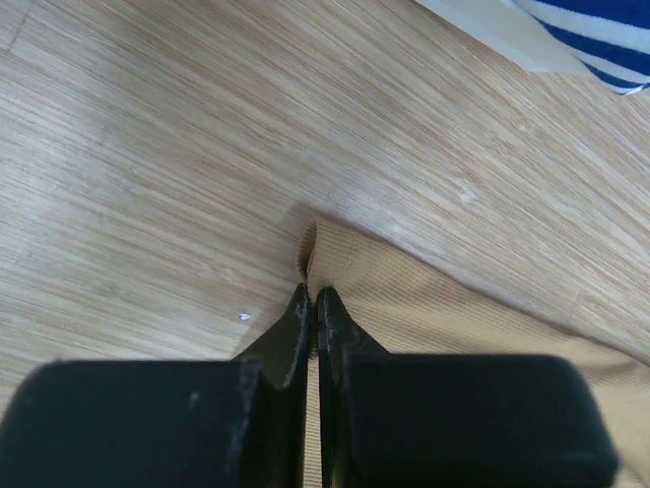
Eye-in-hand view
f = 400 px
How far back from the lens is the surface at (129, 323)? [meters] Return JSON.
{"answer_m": 0.141}

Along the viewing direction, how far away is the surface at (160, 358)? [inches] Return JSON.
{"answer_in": 5.8}

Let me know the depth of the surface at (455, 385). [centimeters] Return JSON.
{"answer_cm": 3.3}

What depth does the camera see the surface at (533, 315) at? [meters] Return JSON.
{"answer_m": 0.185}

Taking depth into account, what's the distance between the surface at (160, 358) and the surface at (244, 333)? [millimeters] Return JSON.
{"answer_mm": 32}

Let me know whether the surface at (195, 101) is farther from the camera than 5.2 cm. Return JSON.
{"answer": true}

